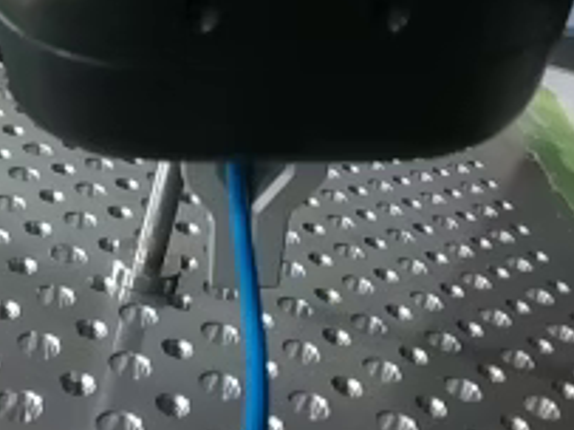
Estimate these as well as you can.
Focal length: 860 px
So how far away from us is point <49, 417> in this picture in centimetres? 15.9 cm
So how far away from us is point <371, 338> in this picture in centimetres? 22.1 cm
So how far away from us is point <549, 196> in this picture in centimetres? 36.4 cm
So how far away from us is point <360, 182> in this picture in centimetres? 31.7 cm
